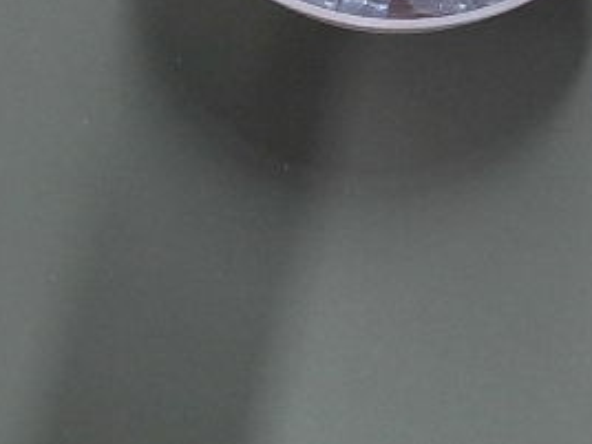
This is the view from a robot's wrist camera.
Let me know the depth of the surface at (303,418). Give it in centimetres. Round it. Around 43 cm.
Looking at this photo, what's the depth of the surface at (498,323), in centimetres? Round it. Approximately 43 cm.
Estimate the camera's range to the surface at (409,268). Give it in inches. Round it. It's roughly 17 in from the lens.
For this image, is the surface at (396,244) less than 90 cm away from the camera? yes
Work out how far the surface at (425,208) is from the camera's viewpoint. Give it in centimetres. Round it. The depth is 43 cm.
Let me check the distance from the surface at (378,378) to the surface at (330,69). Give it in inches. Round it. The distance is about 5 in.
